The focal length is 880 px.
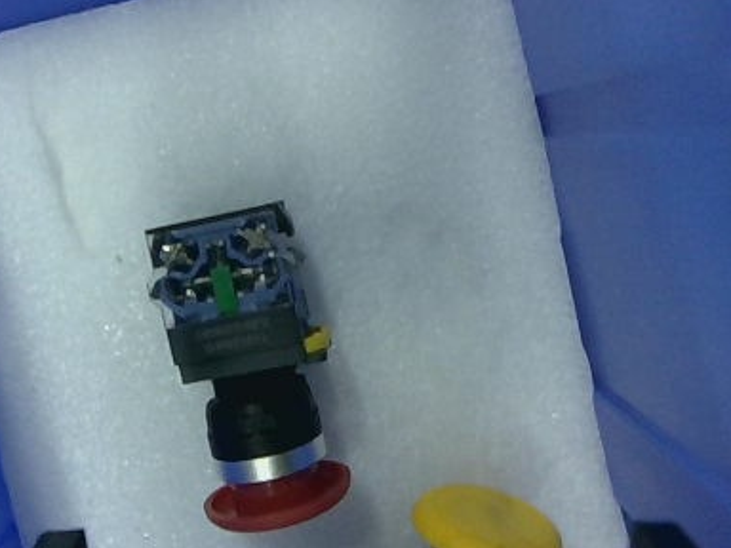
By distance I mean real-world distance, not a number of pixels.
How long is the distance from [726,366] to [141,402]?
151mm

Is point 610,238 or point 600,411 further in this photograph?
point 600,411

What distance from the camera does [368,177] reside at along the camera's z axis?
245 mm

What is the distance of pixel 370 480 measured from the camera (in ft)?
0.84

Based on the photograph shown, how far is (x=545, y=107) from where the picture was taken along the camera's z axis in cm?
23.9

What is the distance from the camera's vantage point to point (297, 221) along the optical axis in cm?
24.6

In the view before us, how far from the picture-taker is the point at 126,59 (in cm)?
23.7

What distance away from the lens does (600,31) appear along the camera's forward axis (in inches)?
7.47

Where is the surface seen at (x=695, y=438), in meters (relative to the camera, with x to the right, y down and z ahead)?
(0.071, 0.035, 0.199)

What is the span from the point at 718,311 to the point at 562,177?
0.251ft

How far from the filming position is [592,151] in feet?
0.70

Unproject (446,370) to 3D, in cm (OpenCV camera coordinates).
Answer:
(2.2, 2.7, 25.3)

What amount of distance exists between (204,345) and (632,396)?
108mm

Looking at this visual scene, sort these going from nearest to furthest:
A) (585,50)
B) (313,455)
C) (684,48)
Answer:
(684,48)
(585,50)
(313,455)

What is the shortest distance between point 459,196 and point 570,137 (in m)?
0.04

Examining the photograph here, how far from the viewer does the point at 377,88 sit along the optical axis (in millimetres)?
242

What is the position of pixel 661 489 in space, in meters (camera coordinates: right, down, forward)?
(0.070, 0.052, 0.222)

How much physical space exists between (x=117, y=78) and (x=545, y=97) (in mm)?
116

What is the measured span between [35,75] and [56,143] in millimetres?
20

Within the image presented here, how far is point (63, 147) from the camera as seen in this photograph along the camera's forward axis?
0.783ft

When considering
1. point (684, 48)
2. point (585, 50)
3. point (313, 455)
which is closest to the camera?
point (684, 48)

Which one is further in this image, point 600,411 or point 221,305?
point 600,411
